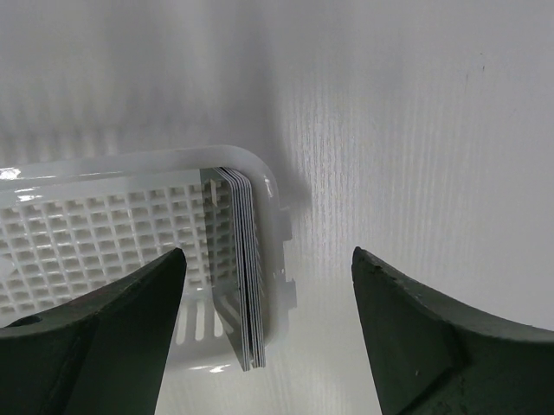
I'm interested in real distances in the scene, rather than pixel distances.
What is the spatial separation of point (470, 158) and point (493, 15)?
7.0 cm

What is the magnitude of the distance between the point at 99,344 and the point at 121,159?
7.2 centimetres

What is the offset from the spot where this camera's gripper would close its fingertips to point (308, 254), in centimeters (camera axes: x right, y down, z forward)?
(2.1, 0.5, 4.2)

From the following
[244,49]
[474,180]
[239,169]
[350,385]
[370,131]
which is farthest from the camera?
[350,385]

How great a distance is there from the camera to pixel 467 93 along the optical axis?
0.173 m

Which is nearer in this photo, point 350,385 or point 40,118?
point 40,118

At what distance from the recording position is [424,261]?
206 mm

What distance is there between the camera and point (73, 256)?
0.547 ft

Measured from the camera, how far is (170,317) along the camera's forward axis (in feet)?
0.416

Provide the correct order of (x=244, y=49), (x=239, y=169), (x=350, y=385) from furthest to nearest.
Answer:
(x=350, y=385)
(x=244, y=49)
(x=239, y=169)

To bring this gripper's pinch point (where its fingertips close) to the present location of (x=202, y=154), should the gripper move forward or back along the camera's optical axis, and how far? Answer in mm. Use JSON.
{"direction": "back", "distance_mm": 21}

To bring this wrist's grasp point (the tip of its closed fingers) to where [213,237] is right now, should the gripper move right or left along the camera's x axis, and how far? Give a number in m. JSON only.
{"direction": "left", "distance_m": 0.029}

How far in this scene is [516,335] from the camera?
0.200 feet

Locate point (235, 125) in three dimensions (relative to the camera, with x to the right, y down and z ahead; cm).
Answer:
(-2.0, -4.0, 16.0)

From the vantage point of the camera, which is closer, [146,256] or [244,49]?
[244,49]

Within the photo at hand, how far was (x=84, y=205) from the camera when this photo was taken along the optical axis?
6.24 inches

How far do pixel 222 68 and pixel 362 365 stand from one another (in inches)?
7.93

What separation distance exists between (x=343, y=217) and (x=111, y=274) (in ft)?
0.413

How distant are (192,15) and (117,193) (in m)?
0.086

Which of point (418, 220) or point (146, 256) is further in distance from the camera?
point (418, 220)

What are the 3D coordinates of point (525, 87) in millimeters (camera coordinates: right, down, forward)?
(132, -65, 178)

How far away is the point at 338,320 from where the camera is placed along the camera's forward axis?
0.690 ft

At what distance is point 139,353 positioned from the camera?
97 millimetres

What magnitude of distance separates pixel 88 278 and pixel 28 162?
62 millimetres

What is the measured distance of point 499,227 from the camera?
0.207 meters

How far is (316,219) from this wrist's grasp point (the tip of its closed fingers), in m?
0.046

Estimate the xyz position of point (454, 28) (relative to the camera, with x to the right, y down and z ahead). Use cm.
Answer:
(8.5, -8.8, 16.1)
